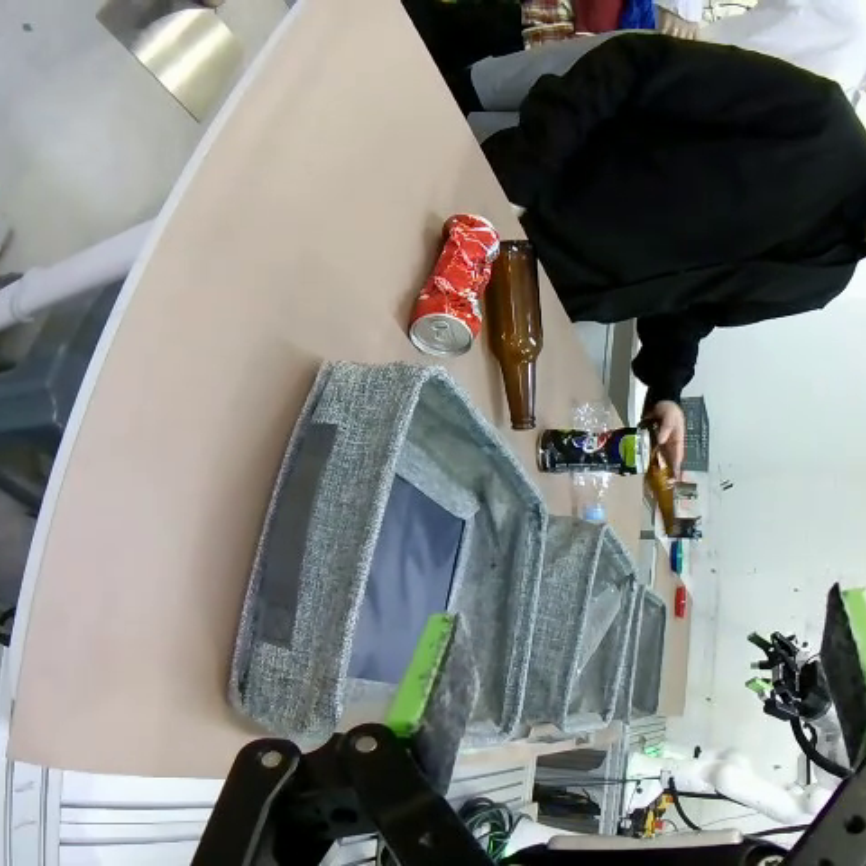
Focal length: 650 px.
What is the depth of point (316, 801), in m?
0.089
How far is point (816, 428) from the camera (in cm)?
356.2
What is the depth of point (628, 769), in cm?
200.1
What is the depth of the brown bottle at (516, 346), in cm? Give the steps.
Actual size ≈ 19.1 cm
Opposite edges: (508, 242), (523, 428)
Size in the image = √((523 − 508)² + (428 − 242)²) = 187 px
Depth = focal length × actual size / size in the image = 650 × 19.1 / 187 = 66.4 cm
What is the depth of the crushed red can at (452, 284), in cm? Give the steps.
Actual size ≈ 4.8 cm
Opposite edges: (427, 278), (482, 292)
Size in the image = √((482 − 427)² + (292 − 278)²) = 57 px
Depth = focal length × actual size / size in the image = 650 × 4.8 / 57 = 54.7 cm
